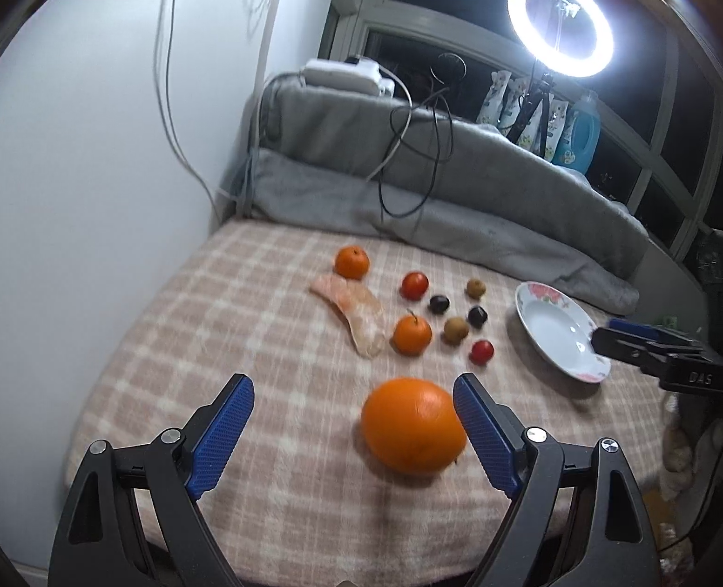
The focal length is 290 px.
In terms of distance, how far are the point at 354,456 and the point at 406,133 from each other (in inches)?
15.99

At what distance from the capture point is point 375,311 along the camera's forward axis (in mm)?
270

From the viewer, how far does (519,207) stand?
0.417 meters

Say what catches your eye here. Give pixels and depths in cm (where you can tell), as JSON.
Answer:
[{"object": "rolled grey blanket", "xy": [452, 213], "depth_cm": 40.8}, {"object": "big orange", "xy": [413, 426], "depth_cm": 15.4}, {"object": "white wall", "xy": [80, 175]}, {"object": "white flowered plate", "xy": [559, 334], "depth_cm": 33.5}, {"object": "ring light", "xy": [561, 31]}]

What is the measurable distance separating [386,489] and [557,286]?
0.459 metres

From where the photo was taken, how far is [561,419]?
0.754 ft

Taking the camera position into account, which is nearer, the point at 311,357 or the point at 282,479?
the point at 282,479

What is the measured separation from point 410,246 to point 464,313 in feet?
0.467

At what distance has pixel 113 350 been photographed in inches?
7.72

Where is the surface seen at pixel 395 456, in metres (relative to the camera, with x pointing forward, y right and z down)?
(0.153, 0.021, 0.099)

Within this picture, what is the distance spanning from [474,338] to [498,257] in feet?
0.598

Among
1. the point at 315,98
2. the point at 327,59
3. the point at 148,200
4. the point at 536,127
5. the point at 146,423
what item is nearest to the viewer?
the point at 146,423

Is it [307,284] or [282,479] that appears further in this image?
[307,284]

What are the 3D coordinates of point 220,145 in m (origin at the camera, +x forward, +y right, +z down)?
(0.316, -0.189, -0.202)

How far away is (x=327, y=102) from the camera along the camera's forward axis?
351mm

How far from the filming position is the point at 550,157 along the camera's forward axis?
2.137 feet

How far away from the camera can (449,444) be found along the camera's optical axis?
0.151 m

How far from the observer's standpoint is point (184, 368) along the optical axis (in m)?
0.197
